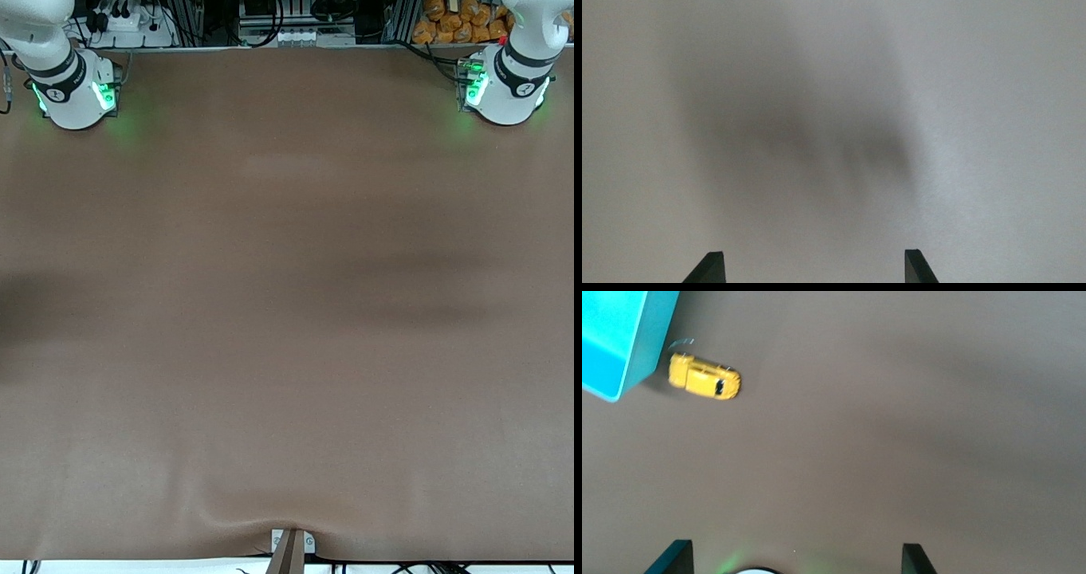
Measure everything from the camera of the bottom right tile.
The width across the car at (x=706, y=378) works out to 5 cm.
The estimate for the length of the car at (x=706, y=378) is 11 cm.
The distance between the lens and the car at (x=706, y=378) is 52 cm.
